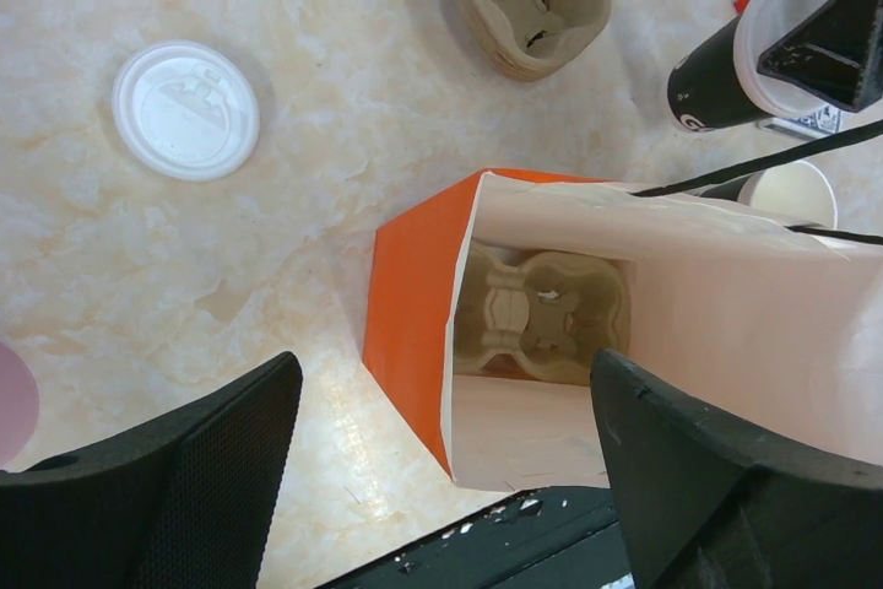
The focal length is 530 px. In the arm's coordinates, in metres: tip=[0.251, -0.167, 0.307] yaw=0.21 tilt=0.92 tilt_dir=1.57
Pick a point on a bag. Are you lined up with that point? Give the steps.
Bag: pixel (778, 322)
Going straight down, the gripper lands at: (350, 327)
Error right in the image ≈ 0.210 m
Error up in the image ≈ 0.008 m
Image right, in the arm's axes = (cos(yaw), sin(yaw)) = (cos(0.21), sin(0.21)) = (0.978, 0.208)
Image up, in the arm's axes = (-sin(yaw), cos(yaw)) = (-0.208, 0.978)
Move = error right * image right + error up * image up = 0.210 * (0.978, 0.208) + 0.008 * (-0.208, 0.978) = (0.204, 0.052) m
New position = tip + move = (0.251, -0.167) + (0.204, 0.052) = (0.455, -0.115) m
Distance to move = sqrt(0.204^2 + 0.052^2) = 0.211 m
Lined up (within 0.02 m)? 0.211 >= 0.02, so no
